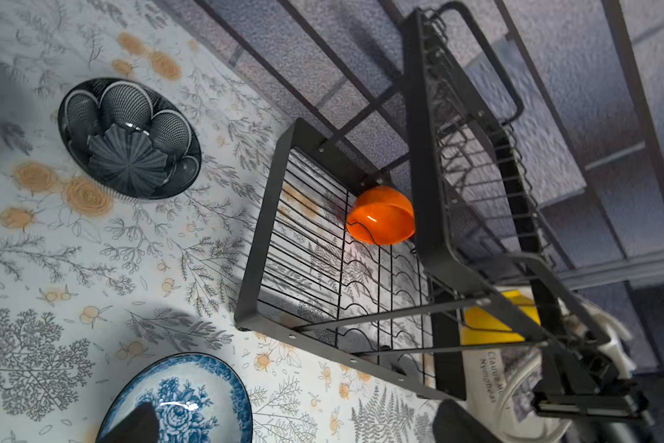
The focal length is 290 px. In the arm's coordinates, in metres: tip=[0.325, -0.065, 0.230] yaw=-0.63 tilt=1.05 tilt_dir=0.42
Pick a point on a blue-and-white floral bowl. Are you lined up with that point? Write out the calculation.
Blue-and-white floral bowl: at (190, 421)
Going straight down, the gripper lands at: (139, 391)
Offset right in the image ≈ 0.051 m
Offset up in the image ≈ -0.026 m
Image right, in the arm's axes = (cos(yaw), sin(yaw)) = (cos(-0.63), sin(-0.63)) = (0.808, -0.589)
Image up, in the arm's axes = (-sin(yaw), cos(yaw)) = (0.589, 0.808)
Move = offset right * image right + offset up * image up = 0.051 * (0.808, -0.589) + (-0.026) * (0.589, 0.808) = (0.026, -0.051) m
Target = tip + move = (0.325, -0.065) + (0.026, -0.051) = (0.351, -0.116) m
Length of the move = sqrt(0.026^2 + (-0.051)^2) = 0.057 m
Lined up (within 0.02 m)? 0.057 >= 0.02, so no
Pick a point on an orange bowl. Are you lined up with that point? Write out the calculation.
Orange bowl: at (381, 214)
Going straight down, the gripper lands at: (139, 391)
Offset right in the image ≈ 0.314 m
Offset up in the image ≈ 0.243 m
Image right, in the arm's axes = (cos(yaw), sin(yaw)) = (cos(-0.63), sin(-0.63)) = (0.808, -0.589)
Image up, in the arm's axes = (-sin(yaw), cos(yaw)) = (0.589, 0.808)
Move = offset right * image right + offset up * image up = 0.314 * (0.808, -0.589) + 0.243 * (0.589, 0.808) = (0.397, 0.011) m
Target = tip + move = (0.325, -0.065) + (0.397, 0.011) = (0.722, -0.054) m
Length of the move = sqrt(0.397^2 + 0.011^2) = 0.397 m
Lined up (within 0.02 m)? 0.397 >= 0.02, so no
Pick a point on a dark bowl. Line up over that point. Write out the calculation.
Dark bowl: at (129, 138)
Going straight down, the gripper lands at: (139, 391)
Offset right in the image ≈ -0.048 m
Offset up in the image ≈ 0.220 m
Image right, in the arm's axes = (cos(yaw), sin(yaw)) = (cos(-0.63), sin(-0.63)) = (0.808, -0.589)
Image up, in the arm's axes = (-sin(yaw), cos(yaw)) = (0.589, 0.808)
Move = offset right * image right + offset up * image up = -0.048 * (0.808, -0.589) + 0.220 * (0.589, 0.808) = (0.091, 0.206) m
Target = tip + move = (0.325, -0.065) + (0.091, 0.206) = (0.416, 0.141) m
Length of the move = sqrt(0.091^2 + 0.206^2) = 0.225 m
Lined up already (within 0.02 m)? 0.225 >= 0.02, so no
